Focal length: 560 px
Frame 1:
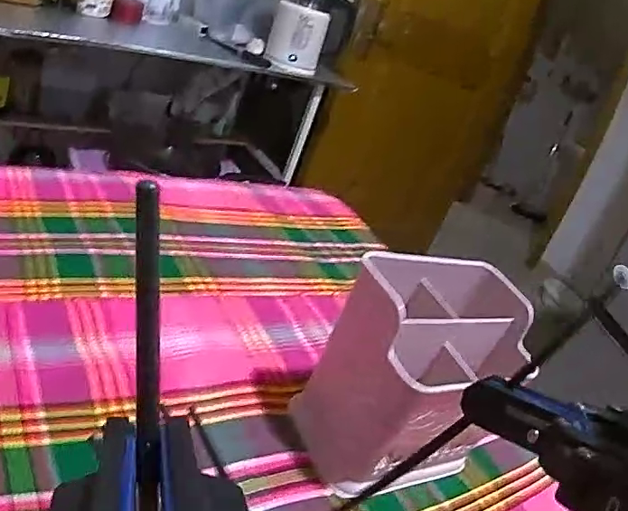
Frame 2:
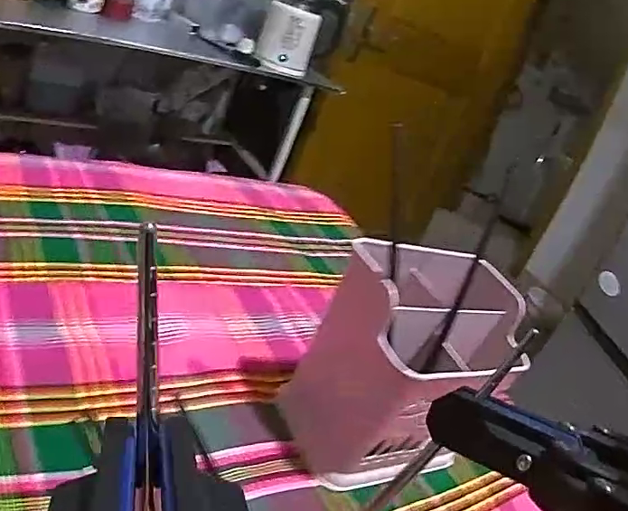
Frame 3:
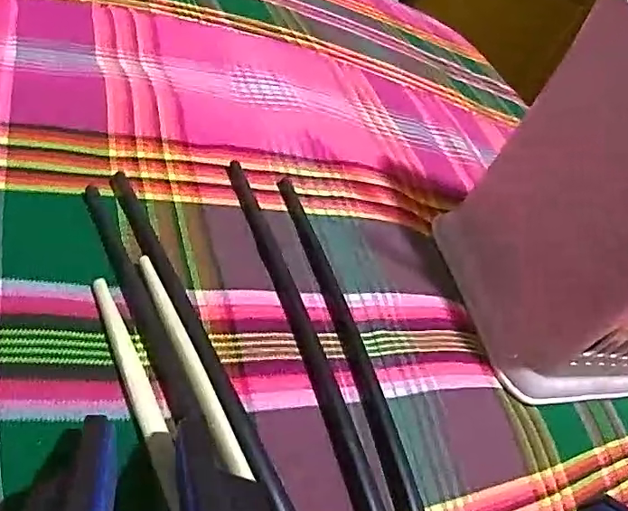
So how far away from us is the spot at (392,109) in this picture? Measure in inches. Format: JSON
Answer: {"answer_in": 12.7}
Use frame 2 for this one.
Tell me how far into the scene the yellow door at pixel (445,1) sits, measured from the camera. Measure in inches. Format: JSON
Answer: {"answer_in": 66.8}
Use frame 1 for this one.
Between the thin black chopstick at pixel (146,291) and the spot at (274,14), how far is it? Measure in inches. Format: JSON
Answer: {"answer_in": 62.0}
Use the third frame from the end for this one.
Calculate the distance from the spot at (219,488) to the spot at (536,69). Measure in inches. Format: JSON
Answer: {"answer_in": 159.1}
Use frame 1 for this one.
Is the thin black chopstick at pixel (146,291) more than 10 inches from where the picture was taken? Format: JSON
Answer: {"answer": false}
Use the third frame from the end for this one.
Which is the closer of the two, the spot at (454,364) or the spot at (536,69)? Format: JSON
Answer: {"answer": "spot at (454,364)"}
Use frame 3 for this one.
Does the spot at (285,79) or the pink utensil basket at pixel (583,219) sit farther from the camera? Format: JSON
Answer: {"answer": "spot at (285,79)"}
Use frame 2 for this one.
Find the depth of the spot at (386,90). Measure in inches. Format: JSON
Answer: {"answer_in": 70.0}
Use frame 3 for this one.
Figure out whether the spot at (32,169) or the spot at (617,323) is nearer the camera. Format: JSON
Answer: {"answer": "spot at (32,169)"}
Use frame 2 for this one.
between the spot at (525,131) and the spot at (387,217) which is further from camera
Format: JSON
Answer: {"answer": "spot at (525,131)"}
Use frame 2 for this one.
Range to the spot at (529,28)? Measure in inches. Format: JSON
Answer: {"answer_in": 132.0}
